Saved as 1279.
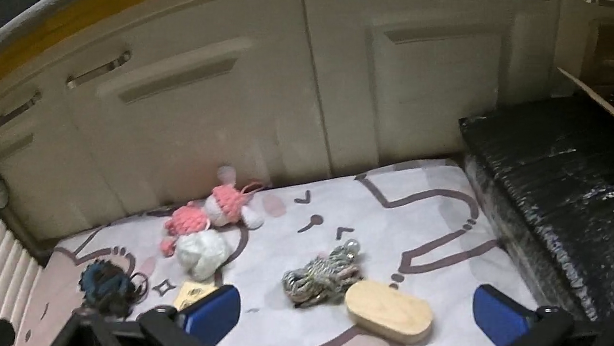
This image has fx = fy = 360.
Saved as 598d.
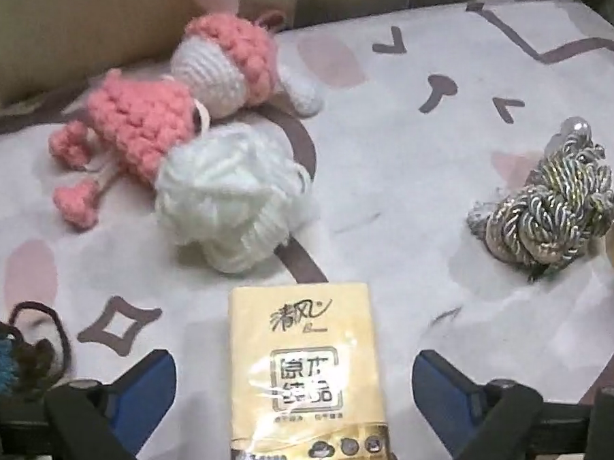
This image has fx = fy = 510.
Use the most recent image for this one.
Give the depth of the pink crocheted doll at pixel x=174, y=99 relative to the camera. 0.222 m
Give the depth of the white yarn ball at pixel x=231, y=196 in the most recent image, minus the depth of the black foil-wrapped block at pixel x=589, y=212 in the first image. -0.140 m
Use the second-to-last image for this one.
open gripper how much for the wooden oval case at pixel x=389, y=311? 0.049 m
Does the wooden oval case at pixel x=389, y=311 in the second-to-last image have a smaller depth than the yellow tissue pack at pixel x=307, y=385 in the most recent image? no
